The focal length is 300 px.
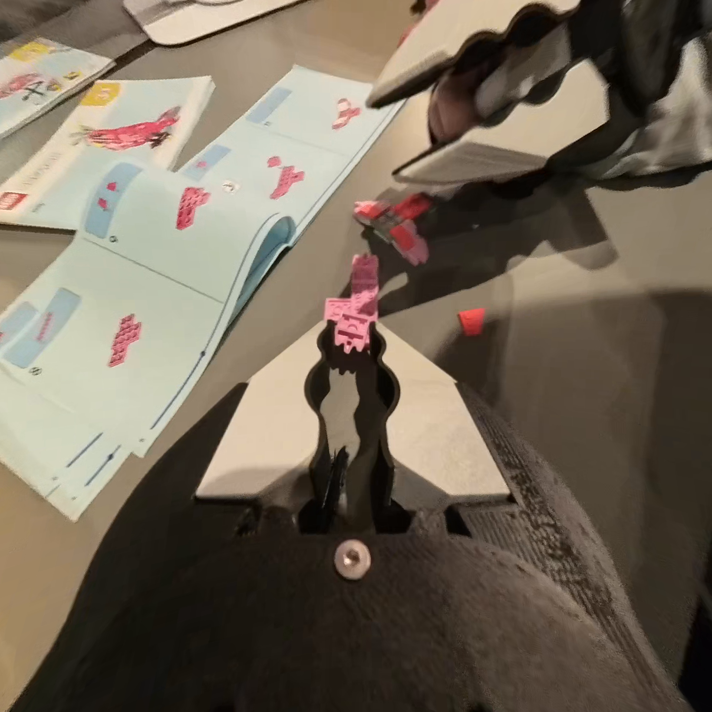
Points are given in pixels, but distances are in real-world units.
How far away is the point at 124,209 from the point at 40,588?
0.208 metres

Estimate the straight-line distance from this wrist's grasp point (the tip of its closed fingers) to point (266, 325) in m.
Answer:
0.066

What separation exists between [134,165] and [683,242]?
0.367 meters

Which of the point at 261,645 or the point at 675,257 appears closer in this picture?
the point at 261,645

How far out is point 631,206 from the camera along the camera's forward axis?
20.9 centimetres

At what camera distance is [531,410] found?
6.26 inches

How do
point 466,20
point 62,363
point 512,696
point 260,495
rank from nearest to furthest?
1. point 512,696
2. point 260,495
3. point 466,20
4. point 62,363

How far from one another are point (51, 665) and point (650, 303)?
0.271 metres

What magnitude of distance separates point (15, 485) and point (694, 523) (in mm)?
334

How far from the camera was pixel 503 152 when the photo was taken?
108 millimetres

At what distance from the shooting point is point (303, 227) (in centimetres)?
21.4

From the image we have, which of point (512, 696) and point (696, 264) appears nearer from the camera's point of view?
point (512, 696)

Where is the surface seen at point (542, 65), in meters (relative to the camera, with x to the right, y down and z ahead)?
(0.085, -0.132, 0.136)

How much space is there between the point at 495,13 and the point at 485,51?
0.039 ft

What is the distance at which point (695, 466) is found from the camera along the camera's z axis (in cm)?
14.5

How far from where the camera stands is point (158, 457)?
15.9 centimetres

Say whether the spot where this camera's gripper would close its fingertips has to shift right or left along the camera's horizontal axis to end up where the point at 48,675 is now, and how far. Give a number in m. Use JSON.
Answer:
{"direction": "left", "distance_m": 0.043}

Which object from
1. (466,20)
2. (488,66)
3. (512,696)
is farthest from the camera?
(488,66)

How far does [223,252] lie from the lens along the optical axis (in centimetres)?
17.8

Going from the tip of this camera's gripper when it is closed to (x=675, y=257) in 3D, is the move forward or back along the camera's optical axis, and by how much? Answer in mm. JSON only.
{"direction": "forward", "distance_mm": 39}

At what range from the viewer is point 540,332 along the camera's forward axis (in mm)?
176

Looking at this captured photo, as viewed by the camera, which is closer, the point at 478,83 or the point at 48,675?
the point at 48,675

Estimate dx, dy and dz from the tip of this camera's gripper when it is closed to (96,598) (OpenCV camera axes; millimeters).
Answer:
(-42, 55, -103)

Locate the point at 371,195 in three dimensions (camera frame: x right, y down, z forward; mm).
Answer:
(11, -122, 226)

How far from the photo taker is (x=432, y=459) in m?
0.072

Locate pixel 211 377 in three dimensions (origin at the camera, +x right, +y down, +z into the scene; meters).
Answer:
(-0.085, 0.013, 0.176)

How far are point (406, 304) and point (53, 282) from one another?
0.236 meters
